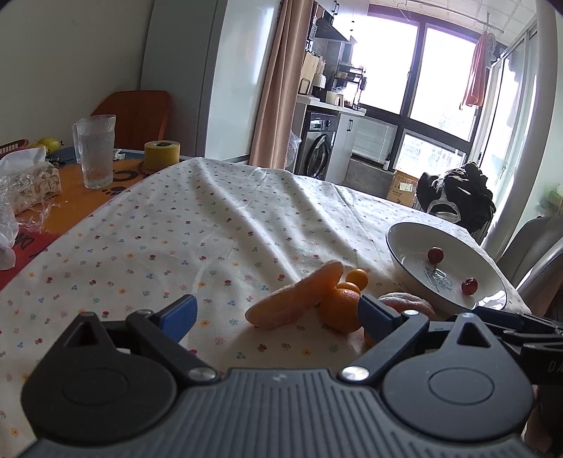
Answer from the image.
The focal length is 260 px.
please estimate depth for pixel (426, 203)
Reply in plain English.
=> That's 116.4 centimeters.
What's the front-to-back distance from pixel (204, 89) to pixel (348, 45), relative to the camera? Reply in plain English.
=> I'd say 144.0 centimeters.
What distance separates pixel (221, 163) from the camera? Reply in plain English.
=> Close to 58.5 centimeters.
Guess how far pixel (137, 284) is from the lens. Reply in plain English.
=> The camera is 22.4 centimeters from pixel (137, 284).
Tell me the distance from the viewpoint to pixel (100, 347). Reply in plain English.
=> The camera is 6.0 centimeters from pixel (100, 347).
If you measured straight from pixel (221, 163) to pixel (457, 259) with a ruler, what would you get? Reply in plain English.
=> Just about 52.5 centimeters.
